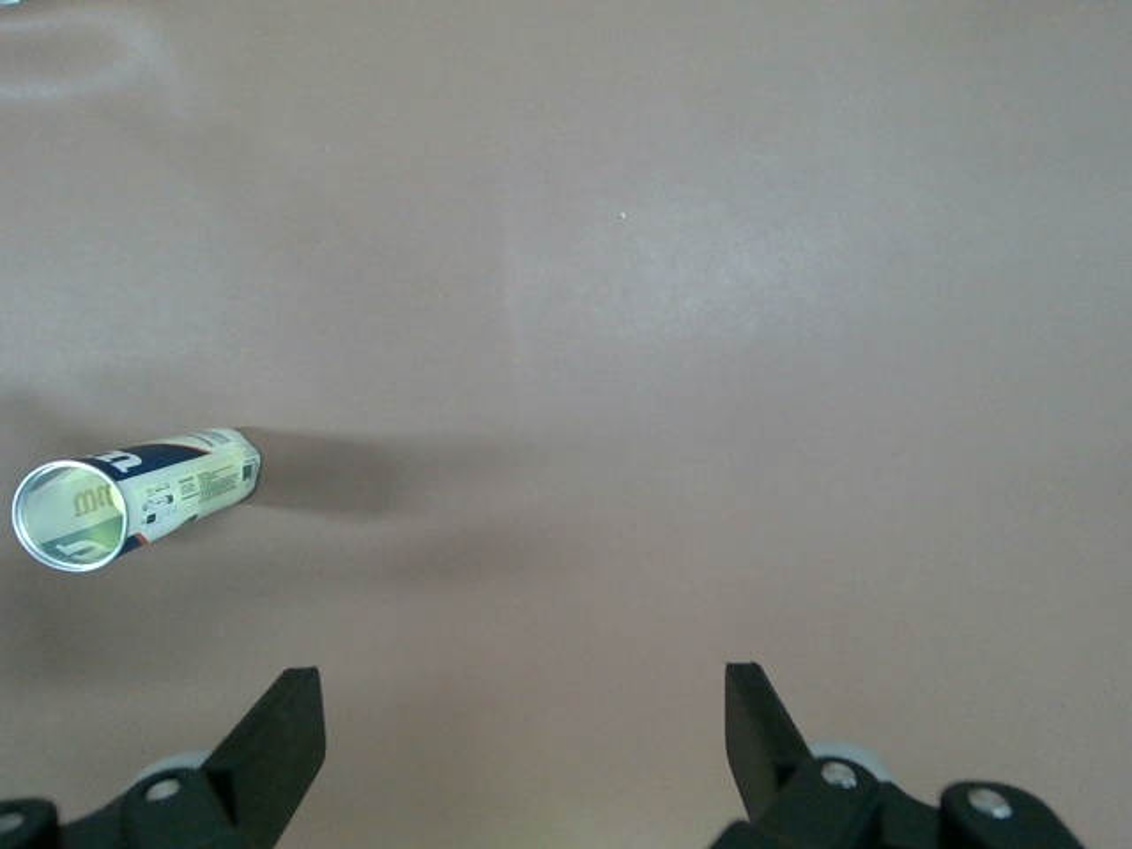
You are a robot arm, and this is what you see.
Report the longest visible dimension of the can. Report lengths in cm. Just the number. 20.4
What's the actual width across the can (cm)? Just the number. 7.0
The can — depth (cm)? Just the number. 45.6
